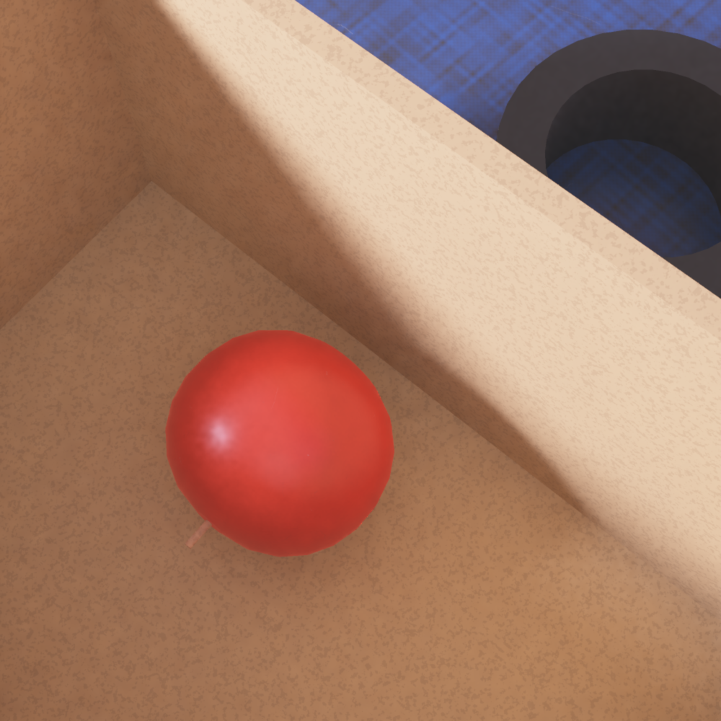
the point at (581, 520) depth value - 42.5 cm
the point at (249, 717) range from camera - 40.1 cm
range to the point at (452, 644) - 41.0 cm
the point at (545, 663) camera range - 40.8 cm
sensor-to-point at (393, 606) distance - 41.4 cm
